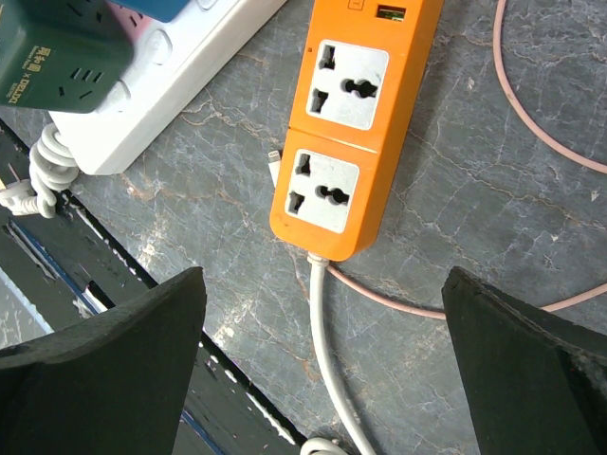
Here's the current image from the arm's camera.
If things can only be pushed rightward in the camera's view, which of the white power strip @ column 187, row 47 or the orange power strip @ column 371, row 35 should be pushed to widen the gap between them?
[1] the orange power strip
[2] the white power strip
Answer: [1] the orange power strip
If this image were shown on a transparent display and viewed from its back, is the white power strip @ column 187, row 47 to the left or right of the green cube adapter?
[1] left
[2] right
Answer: [1] left
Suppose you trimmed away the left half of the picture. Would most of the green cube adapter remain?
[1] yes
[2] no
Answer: [2] no
